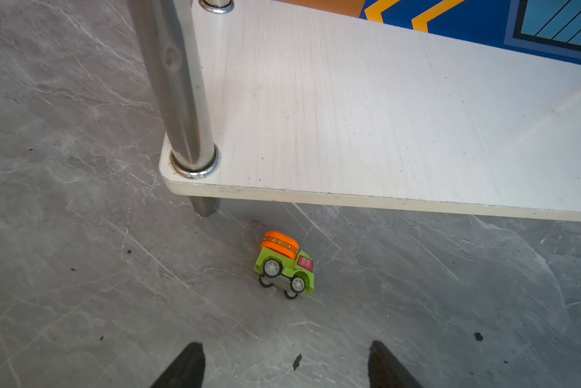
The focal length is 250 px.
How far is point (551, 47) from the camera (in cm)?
45.1
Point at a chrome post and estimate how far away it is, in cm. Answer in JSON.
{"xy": [161, 19], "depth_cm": 8.3}
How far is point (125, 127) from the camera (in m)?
0.23
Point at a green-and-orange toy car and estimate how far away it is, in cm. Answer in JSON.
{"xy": [283, 264], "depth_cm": 18.5}
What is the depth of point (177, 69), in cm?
9.8
